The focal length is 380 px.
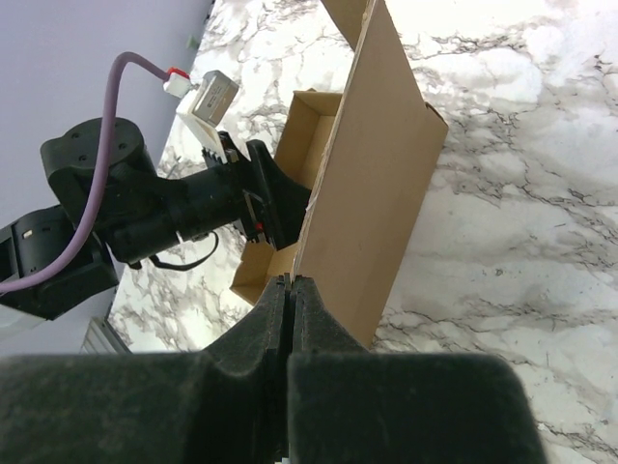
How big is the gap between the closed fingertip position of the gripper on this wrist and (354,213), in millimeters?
90

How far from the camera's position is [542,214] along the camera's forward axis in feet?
1.112

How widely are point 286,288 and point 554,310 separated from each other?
298mm

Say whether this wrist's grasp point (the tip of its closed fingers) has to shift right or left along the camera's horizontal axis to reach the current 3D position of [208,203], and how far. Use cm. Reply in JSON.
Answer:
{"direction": "left", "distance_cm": 8.5}

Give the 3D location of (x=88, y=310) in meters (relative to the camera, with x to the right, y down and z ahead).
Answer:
(-0.493, 0.168, 0.827)

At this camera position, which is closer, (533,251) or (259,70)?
(533,251)

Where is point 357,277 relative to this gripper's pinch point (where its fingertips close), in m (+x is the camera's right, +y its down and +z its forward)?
(0.040, 0.012, 0.131)

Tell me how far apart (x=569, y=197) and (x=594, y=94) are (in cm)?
9.3

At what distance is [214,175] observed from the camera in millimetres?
337

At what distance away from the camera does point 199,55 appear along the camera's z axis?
2.357 feet

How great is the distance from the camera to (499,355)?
0.344m

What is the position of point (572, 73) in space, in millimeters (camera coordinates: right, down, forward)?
(236, -146, 339)

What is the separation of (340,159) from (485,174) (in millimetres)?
248

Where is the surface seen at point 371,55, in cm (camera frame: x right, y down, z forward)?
(2.8, -8.5, 18.0)

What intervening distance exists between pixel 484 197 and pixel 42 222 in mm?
393

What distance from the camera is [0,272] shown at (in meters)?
0.281

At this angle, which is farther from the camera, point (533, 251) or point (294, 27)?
point (294, 27)

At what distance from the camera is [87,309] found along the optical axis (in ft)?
2.708

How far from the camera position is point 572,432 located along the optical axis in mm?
305

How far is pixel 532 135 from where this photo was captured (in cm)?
35.2

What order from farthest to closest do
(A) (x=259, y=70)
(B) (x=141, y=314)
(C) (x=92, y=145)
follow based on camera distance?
(B) (x=141, y=314) > (A) (x=259, y=70) > (C) (x=92, y=145)

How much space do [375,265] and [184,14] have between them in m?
0.697

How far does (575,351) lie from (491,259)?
0.100m

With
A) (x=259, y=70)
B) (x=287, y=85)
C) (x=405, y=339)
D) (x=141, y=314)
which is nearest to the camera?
(x=405, y=339)

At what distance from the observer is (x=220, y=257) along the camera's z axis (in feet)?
1.964

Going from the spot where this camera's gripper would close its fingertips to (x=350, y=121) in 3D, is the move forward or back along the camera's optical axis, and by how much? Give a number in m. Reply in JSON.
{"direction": "forward", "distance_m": 0.031}
